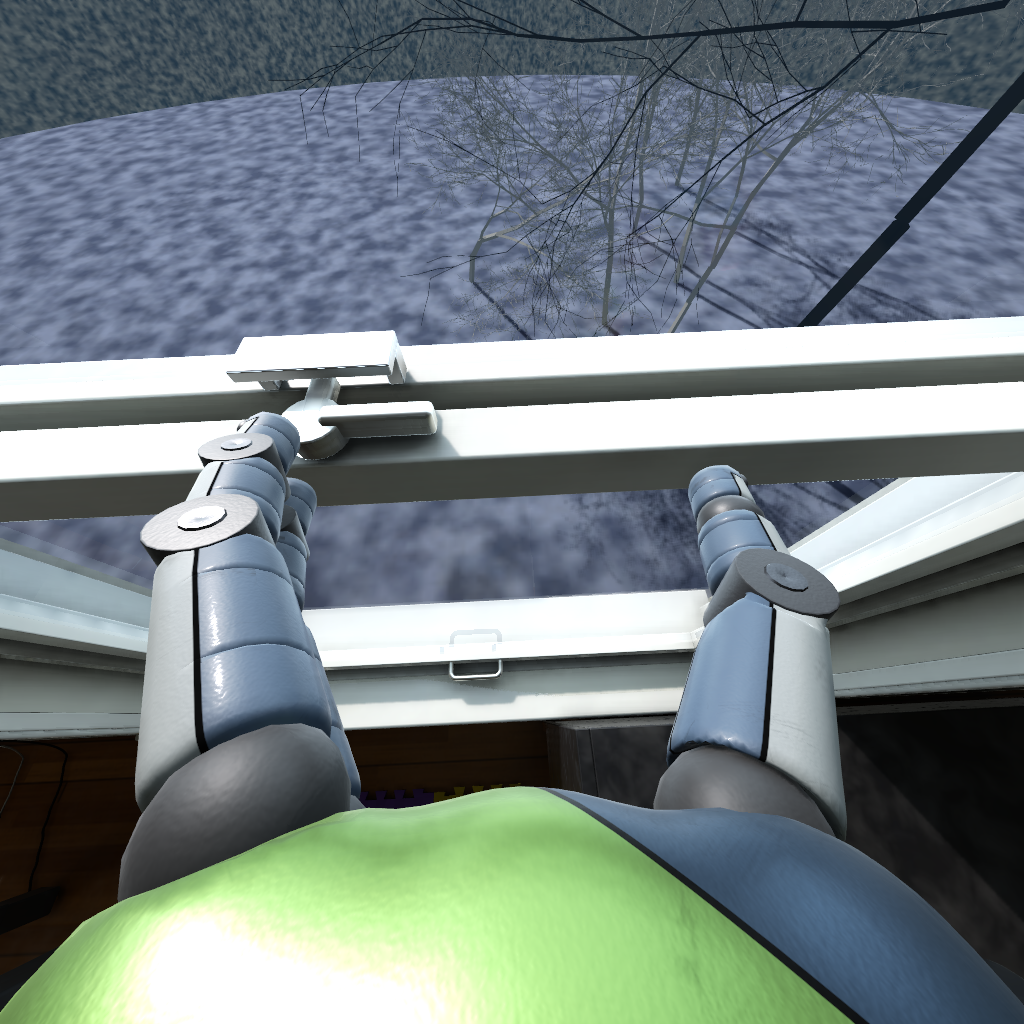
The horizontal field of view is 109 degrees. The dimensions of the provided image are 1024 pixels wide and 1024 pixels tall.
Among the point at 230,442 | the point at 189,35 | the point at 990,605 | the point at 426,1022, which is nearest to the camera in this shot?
the point at 426,1022

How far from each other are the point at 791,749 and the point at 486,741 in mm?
1423

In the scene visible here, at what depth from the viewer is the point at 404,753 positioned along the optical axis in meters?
1.233

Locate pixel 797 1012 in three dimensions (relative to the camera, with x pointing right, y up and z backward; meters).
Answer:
(0.018, -0.032, -0.023)

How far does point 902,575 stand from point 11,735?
3.280 ft

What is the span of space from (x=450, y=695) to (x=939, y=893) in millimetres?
691

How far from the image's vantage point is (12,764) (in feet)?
4.075

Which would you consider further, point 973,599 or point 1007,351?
point 973,599

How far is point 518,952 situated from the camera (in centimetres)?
2.3

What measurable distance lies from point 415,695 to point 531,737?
712 millimetres

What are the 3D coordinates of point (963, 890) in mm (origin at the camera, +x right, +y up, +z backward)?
(515, -431, -411)

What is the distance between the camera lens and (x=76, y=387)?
18.8cm

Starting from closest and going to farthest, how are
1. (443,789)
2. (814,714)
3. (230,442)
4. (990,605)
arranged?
(814,714), (230,442), (990,605), (443,789)

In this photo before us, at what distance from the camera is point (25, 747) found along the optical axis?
4.154 feet

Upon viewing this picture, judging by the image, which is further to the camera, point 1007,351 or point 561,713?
point 561,713

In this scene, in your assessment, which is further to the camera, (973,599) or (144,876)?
(973,599)

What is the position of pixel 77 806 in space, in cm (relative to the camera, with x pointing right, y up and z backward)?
(-142.4, -96.5, -118.1)

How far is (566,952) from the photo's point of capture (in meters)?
0.023

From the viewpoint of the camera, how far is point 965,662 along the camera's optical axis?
0.350 m

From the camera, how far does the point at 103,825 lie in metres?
1.155

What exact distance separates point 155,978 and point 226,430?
202mm

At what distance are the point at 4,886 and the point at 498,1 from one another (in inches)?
1135.83

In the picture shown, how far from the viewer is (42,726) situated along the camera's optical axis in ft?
1.499
